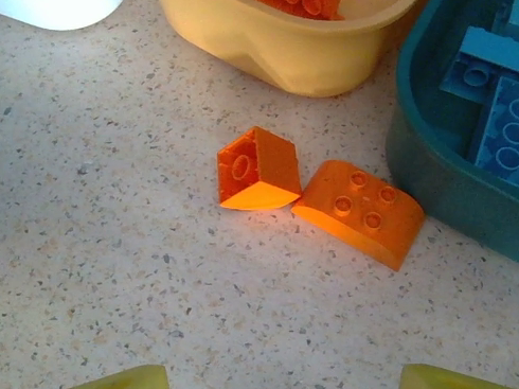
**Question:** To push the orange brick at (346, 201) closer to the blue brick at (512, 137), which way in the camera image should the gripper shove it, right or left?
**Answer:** right

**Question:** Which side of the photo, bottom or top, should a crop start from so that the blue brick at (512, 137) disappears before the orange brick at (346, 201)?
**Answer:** top

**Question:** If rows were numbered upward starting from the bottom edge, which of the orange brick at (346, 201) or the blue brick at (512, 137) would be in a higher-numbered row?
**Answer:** the blue brick

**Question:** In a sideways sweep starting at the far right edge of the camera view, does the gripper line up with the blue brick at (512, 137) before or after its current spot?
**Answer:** before

